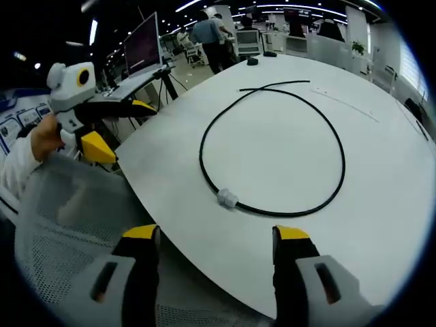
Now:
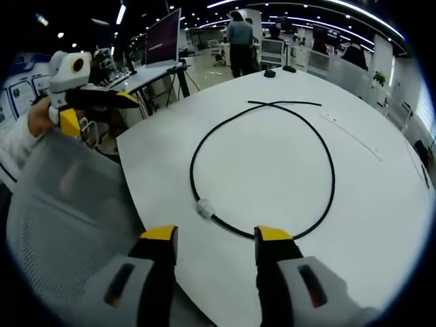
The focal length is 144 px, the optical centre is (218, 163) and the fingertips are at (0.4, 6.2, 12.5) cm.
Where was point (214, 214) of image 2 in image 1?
[238, 201]
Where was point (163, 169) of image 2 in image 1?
[171, 171]
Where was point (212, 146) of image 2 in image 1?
[216, 137]
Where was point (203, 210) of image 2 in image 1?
[226, 200]
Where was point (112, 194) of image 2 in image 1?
[122, 210]
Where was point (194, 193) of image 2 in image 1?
[211, 186]
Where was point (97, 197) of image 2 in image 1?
[108, 215]
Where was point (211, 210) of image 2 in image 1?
[234, 198]
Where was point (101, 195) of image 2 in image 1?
[110, 213]
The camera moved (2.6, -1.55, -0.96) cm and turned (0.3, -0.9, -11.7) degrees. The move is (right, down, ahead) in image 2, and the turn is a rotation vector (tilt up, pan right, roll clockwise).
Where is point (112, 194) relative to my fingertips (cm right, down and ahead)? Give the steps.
In image 1: (122, 210)
Lens distortion: too large to triangulate
Estimated depth ≈ 24.4 cm
Right of the camera ≈ -22.8 cm
Down from the camera ≈ 6.6 cm
Offset = (right, down, depth) − fingertips = (-22.8, 6.6, 24.4) − (0.4, 6.2, 12.5) = (-23.2, 0.4, 11.9) cm
Between the fingers? no
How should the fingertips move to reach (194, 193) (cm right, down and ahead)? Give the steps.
In image 1: (211, 186)
Lens distortion: small
Without the rotation = (211, 186) rotated by (-0.3, 0.9, 11.7) degrees = (209, 185)
Disparity in x = 209 − 194 = 15 px
Pixels from centre = 209 − 218 = -9 px
Depth = (focal length × move right − pixels from centre × move ahead) / disparity = (144 × 2.6 − (-9) × (-0.96)) / 15 = (374.4 − 8.64) / 15 = 365.76 / 15 = 24.4 cm
Right of the camera = (x − centre x) × depth / focal length = (194 − 218) × 24.4 / 144 = -4.1 cm
Down from the camera = (y − centre y) × depth / focal length = (193 − 163) × 24.4 / 144 = 5.1 cm
Offset = (right, down, depth) − fingertips = (-4.1, 5.1, 24.4) − (0.4, 6.2, 12.5) = (-4.5, -1.1, 11.9) cm
Between the fingers? no
